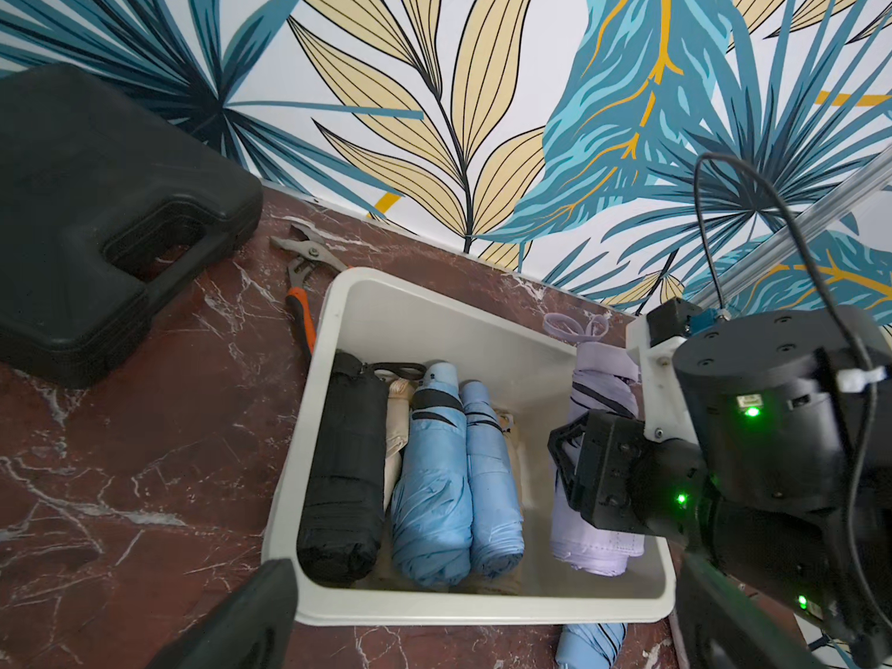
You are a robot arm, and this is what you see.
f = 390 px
> What is the remaining forward travel for the fingers to reach the black umbrella near (343, 464), in millimeters?
135 mm
> how should u move the fingers to reach the off-white storage box near (468, 608) (side, height, depth)
Report lengths in millimeters.
left: 7 mm / down: 126 mm / forward: 69 mm
> The black moulded case near (59, 224): how do the jaws need to move on all three axes to get there, in millimeters?
left: 300 mm / up: 36 mm / forward: 225 mm
> Left/right offset of the black umbrella near (343, 464) with respect to the end effector, in millimeters?
left: 89 mm
